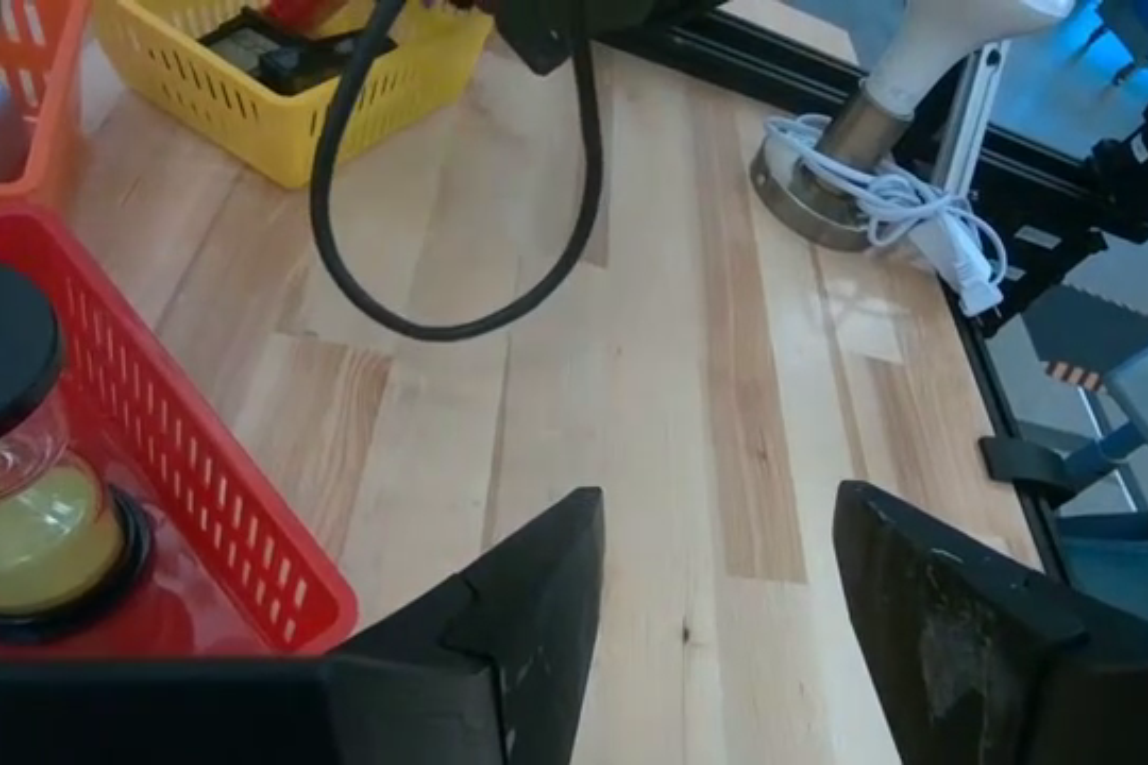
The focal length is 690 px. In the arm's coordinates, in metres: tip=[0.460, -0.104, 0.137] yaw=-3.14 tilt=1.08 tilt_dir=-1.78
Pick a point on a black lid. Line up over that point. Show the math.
Black lid: at (20, 332)
Spot straight below the gripper: (531, 726)
Gap right in the image ≈ -0.123 m
Gap up in the image ≈ 0.033 m
Image right, in the arm's axes = (cos(yaw), sin(yaw)) = (cos(-3.14), sin(-3.14)) = (-1.000, -0.002)
Image up, in the arm's axes = (-sin(yaw), cos(yaw)) = (0.002, -1.000)
Move = gap right × image right + gap up × image up = -0.123 × (-1.000, -0.002) + 0.033 × (0.002, -1.000) = (0.123, -0.033) m
Goal = tip + move = (0.460, -0.104) + (0.123, -0.033) = (0.583, -0.137) m
Distance to move = √(0.123² + (-0.033)²) = 0.127 m
Already lined up (within 0.02 m)? 0.127 ≥ 0.02, so no
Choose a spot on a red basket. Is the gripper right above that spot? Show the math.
Red basket: at (251, 542)
Spot straight below the gripper: (531, 726)
Gap right in the image ≈ -0.087 m
Gap up in the image ≈ 0.028 m
Image right, in the arm's axes = (cos(yaw), sin(yaw)) = (cos(-3.14), sin(-3.14)) = (-1.000, -0.002)
Image up, in the arm's axes = (-sin(yaw), cos(yaw)) = (0.002, -1.000)
Move = gap right × image right + gap up × image up = -0.087 × (-1.000, -0.002) + 0.028 × (0.002, -1.000) = (0.087, -0.028) m
Goal = tip + move = (0.460, -0.104) + (0.087, -0.028) = (0.547, -0.132) m
Distance to move = √(0.087² + (-0.028)²) = 0.091 m
Lined up (within 0.02 m)? 0.091 ≥ 0.02, so no
